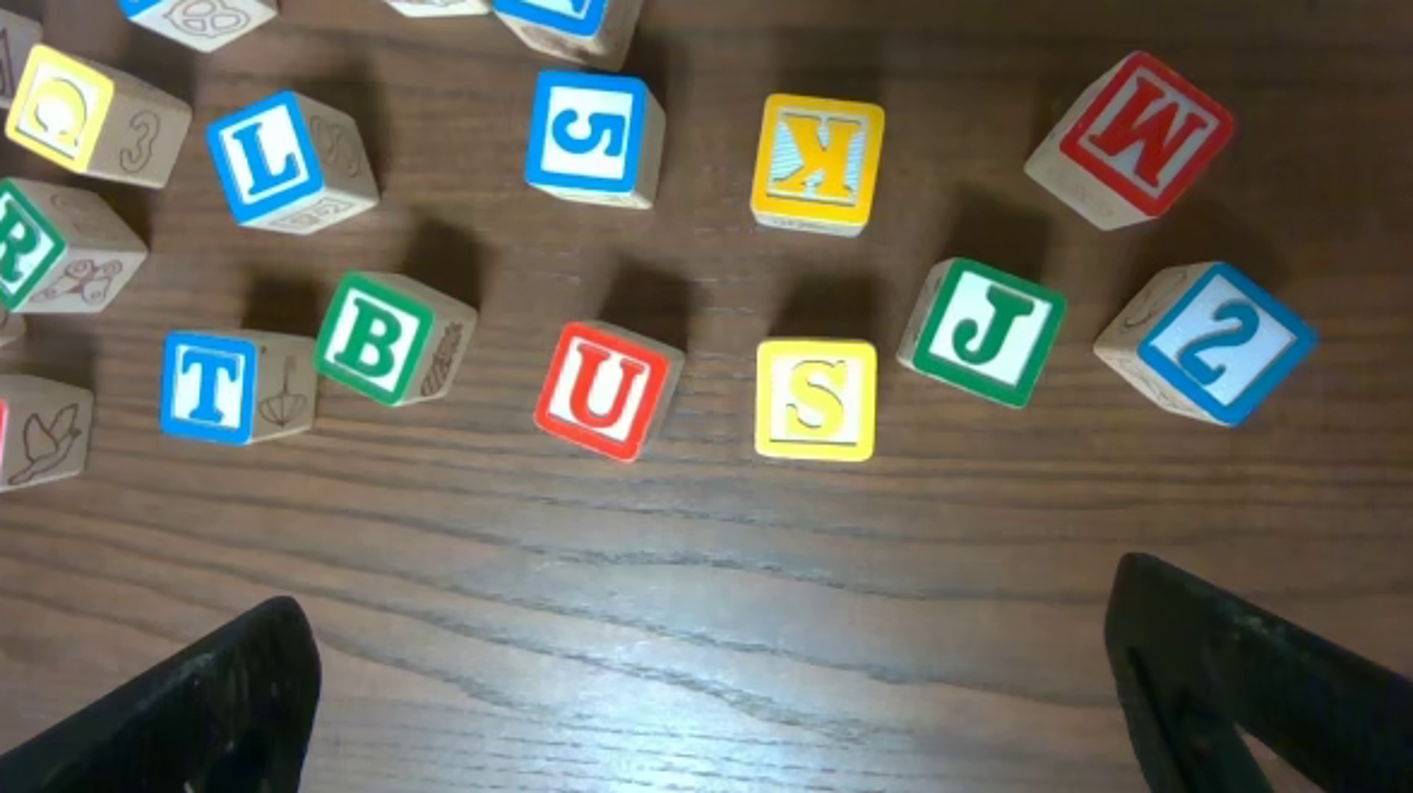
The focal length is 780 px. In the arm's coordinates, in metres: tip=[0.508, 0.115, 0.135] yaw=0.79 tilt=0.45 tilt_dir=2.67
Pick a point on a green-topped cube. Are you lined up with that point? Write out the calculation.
Green-topped cube: at (986, 320)
Where the gripper would land: (756, 480)
Offset right in the image: about 0.058 m
Offset up in the image: about 0.045 m
Image right, in the arm's axes = (cos(yaw), sin(yaw)) = (cos(0.79), sin(0.79)) = (0.704, 0.710)
Image up, in the arm's axes = (-sin(yaw), cos(yaw)) = (-0.710, 0.704)
Move = offset right * image right + offset up * image up = 0.058 * (0.704, 0.710) + 0.045 * (-0.710, 0.704) = (0.009, 0.073) m
Goal = tip + move = (0.508, 0.115) + (0.009, 0.073) = (0.517, 0.188) m
Length of the move = sqrt(0.009^2 + 0.073^2) = 0.074 m
Lined up (within 0.02 m)? 0.074 >= 0.02, so no
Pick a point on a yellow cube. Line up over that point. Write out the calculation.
Yellow cube: at (815, 424)
Where the gripper would land: (756, 480)
Offset right in the image: about 0.016 m
Offset up in the image: about 0.019 m
Image right, in the arm's axes = (cos(yaw), sin(yaw)) = (cos(0.79), sin(0.79)) = (0.704, 0.710)
Image up, in the arm's axes = (-sin(yaw), cos(yaw)) = (-0.710, 0.704)
Move = offset right * image right + offset up * image up = 0.016 * (0.704, 0.710) + 0.019 * (-0.710, 0.704) = (-0.002, 0.025) m
Goal = tip + move = (0.508, 0.115) + (-0.002, 0.025) = (0.506, 0.140) m
Length of the move = sqrt((-0.002)^2 + 0.025^2) = 0.025 m
Lined up before moving (within 0.02 m)? 0.025 >= 0.02, so no
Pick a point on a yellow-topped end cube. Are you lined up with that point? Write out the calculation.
Yellow-topped end cube: at (61, 102)
Where the gripper would land: (756, 480)
Offset right in the image: about -0.202 m
Offset up in the image: about 0.108 m
Image right, in the arm's axes = (cos(yaw), sin(yaw)) = (cos(0.79), sin(0.79)) = (0.704, 0.710)
Image up, in the arm's axes = (-sin(yaw), cos(yaw)) = (-0.710, 0.704)
Move = offset right * image right + offset up * image up = -0.202 * (0.704, 0.710) + 0.108 * (-0.710, 0.704) = (-0.219, -0.067) m
Goal = tip + move = (0.508, 0.115) + (-0.219, -0.067) = (0.289, 0.048) m
Length of the move = sqrt((-0.219)^2 + (-0.067)^2) = 0.229 m
Lined up (within 0.02 m)? 0.229 >= 0.02, so no
